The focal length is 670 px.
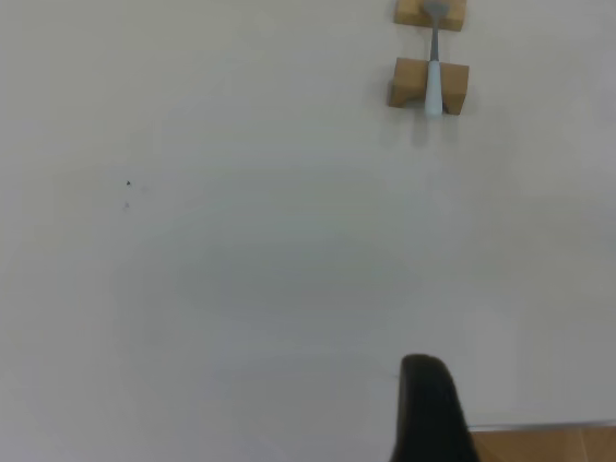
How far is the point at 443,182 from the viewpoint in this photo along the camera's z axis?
0.537m

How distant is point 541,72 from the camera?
0.585m

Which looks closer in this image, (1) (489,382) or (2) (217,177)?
(1) (489,382)

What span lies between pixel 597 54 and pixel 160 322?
43.5cm

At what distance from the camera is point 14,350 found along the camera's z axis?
47.9 centimetres

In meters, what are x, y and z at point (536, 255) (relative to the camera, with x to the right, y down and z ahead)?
(0.173, 0.018, 0.508)

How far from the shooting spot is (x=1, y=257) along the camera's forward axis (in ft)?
1.680

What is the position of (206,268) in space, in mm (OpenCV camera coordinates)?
(-77, 28, 506)

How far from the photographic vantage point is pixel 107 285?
19.72 inches

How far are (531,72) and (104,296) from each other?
400 millimetres

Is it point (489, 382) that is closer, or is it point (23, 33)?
point (489, 382)

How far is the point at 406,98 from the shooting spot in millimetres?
561

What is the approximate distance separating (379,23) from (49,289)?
1.191 ft

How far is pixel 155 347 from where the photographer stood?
0.479m

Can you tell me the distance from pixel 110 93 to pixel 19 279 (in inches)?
7.04

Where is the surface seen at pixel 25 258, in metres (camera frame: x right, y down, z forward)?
(-0.214, 0.021, 0.511)

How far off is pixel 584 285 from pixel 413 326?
5.17 inches

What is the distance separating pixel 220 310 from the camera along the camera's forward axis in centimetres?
49.1

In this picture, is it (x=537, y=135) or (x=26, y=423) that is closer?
(x=26, y=423)

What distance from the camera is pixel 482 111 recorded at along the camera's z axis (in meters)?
0.567

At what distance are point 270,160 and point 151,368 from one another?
191 mm
